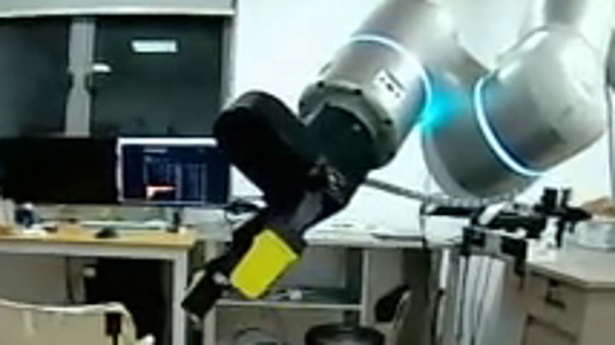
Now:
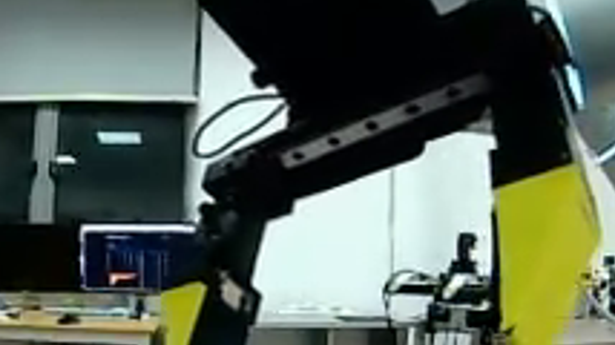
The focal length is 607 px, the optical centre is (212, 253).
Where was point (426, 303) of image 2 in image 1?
[462, 226]
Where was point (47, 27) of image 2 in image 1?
out of view
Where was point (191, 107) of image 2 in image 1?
[228, 19]
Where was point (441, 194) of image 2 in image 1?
hidden
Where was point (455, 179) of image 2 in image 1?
hidden
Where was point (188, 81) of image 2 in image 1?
out of view
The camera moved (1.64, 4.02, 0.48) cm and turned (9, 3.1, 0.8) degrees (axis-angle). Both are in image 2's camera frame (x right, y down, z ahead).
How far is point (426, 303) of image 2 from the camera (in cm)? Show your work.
In image 1: (462, 226)
Lens distortion: too large to triangulate
Depth ≈ 247.8 cm
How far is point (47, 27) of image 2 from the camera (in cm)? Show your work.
In image 1: out of view, so can't triangulate
Depth ≈ 306.5 cm
